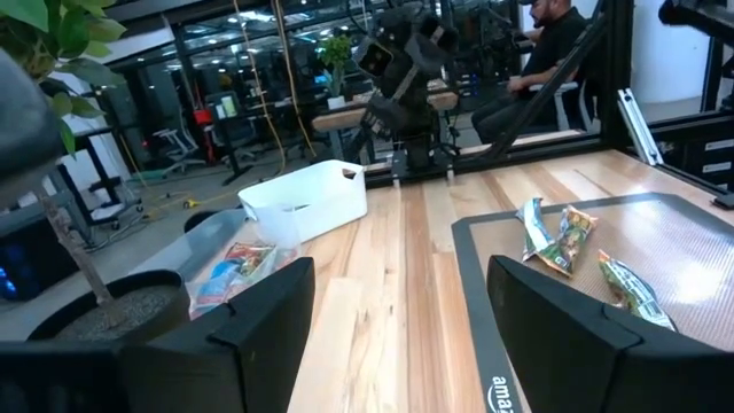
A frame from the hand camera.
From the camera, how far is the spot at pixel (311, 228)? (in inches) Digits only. 23.1
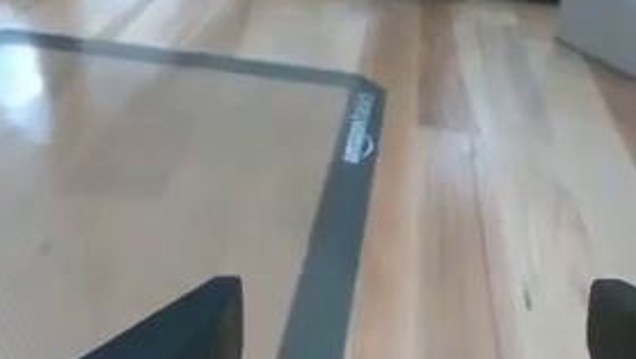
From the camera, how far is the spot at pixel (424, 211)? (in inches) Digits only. 15.2
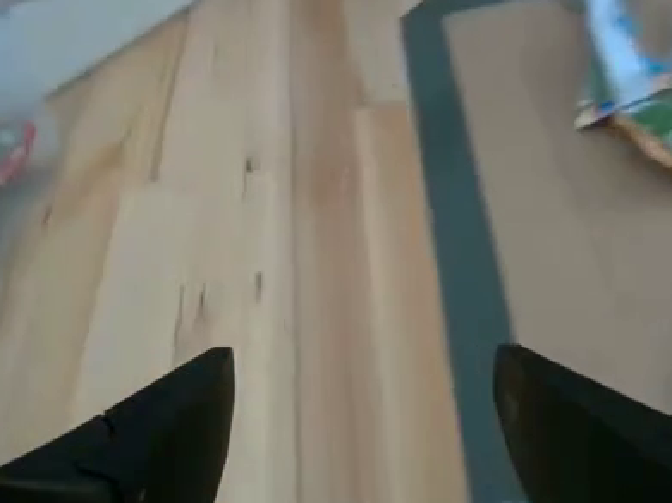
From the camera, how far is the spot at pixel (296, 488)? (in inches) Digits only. 7.4
